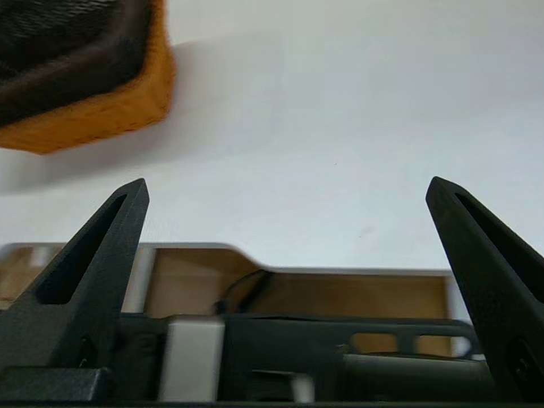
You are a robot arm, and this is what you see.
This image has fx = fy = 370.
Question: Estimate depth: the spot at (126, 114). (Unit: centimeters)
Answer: roughly 52.9 centimeters

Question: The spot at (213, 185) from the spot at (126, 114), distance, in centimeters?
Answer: roughly 17.6 centimeters

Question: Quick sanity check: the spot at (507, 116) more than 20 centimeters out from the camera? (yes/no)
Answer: yes

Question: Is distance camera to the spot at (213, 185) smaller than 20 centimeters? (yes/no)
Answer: no

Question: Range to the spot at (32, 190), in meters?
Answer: roughly 0.591 meters

